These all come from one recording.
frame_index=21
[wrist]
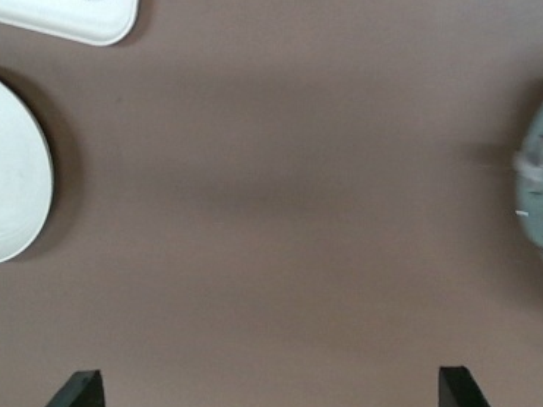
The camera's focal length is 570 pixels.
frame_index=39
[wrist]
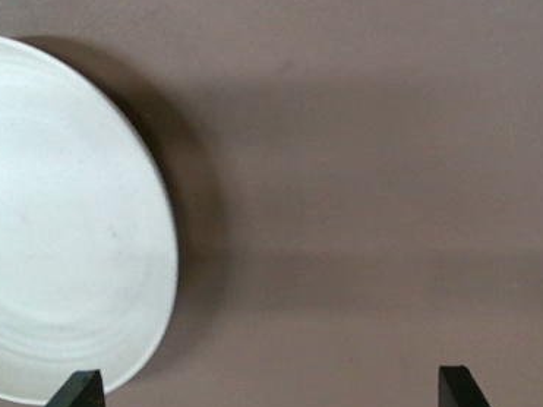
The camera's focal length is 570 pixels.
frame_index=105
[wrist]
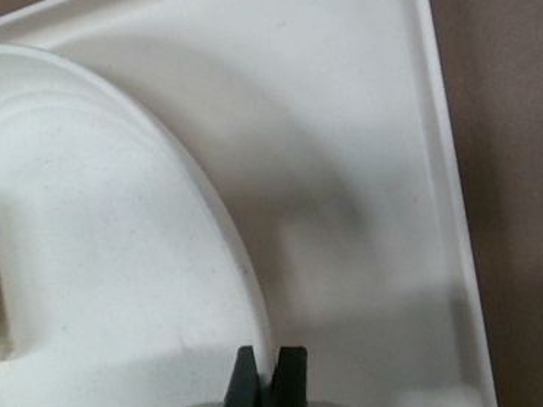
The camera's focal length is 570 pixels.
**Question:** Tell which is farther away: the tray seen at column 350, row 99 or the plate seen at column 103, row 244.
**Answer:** The plate

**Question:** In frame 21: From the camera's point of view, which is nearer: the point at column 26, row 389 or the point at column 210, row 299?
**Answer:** The point at column 210, row 299

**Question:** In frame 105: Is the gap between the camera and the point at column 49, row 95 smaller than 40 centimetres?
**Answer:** Yes

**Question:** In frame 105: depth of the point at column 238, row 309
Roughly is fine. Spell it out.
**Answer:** Seventeen centimetres

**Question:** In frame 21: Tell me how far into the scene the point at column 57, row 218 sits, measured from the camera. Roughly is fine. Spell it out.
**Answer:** Fifty-seven centimetres

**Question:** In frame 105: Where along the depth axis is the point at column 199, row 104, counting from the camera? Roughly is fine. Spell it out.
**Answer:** Eighteen centimetres

